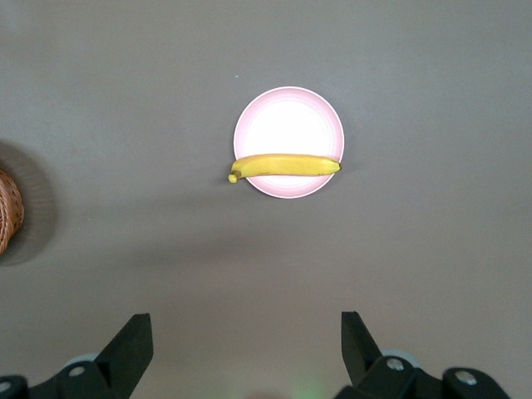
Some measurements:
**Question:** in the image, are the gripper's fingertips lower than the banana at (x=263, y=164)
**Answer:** Yes.

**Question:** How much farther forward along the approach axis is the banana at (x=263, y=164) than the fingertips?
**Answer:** 41.6 cm.

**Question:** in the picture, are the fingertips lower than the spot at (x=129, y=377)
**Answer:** No.

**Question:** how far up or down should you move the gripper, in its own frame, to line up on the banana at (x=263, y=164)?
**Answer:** Up: 7.7 cm.

